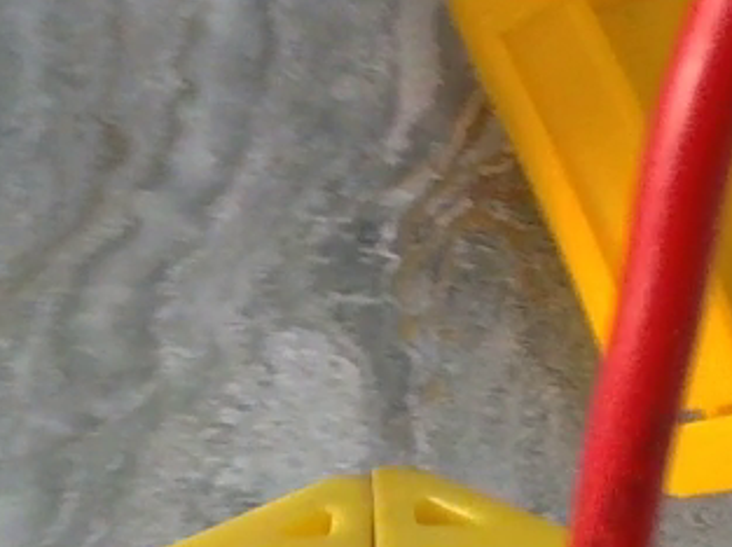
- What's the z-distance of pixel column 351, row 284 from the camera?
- I'd say 8.5 in.
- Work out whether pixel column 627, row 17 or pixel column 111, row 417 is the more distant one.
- pixel column 627, row 17
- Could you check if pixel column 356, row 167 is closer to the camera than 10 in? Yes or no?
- Yes
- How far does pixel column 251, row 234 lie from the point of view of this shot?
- It's about 8.4 in away.
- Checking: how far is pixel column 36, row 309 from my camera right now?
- Maybe 7.9 in.
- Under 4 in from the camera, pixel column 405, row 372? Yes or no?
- No
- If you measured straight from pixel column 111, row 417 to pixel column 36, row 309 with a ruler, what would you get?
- Close to 1.1 in.
